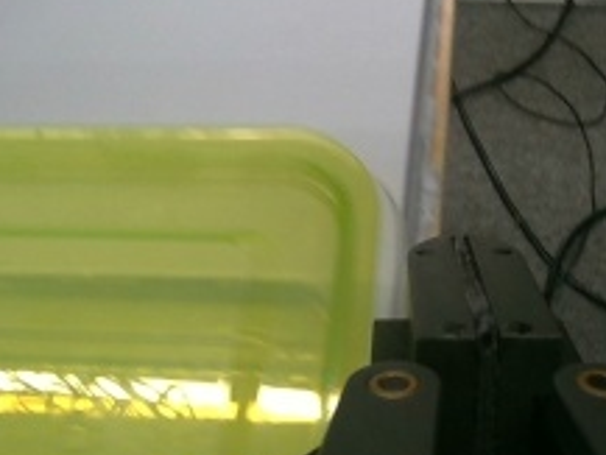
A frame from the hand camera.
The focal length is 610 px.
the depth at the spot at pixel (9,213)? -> 0.204 meters
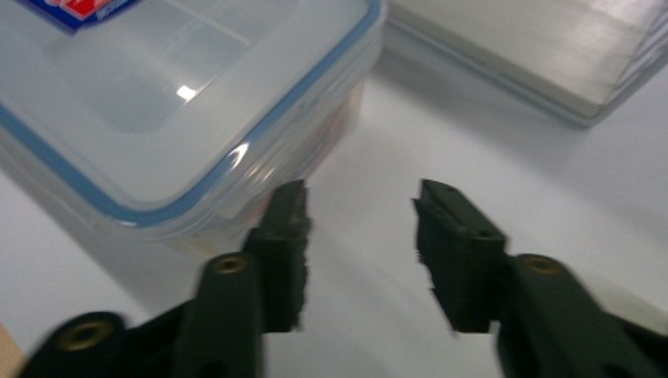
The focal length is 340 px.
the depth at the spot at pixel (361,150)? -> 0.178 meters
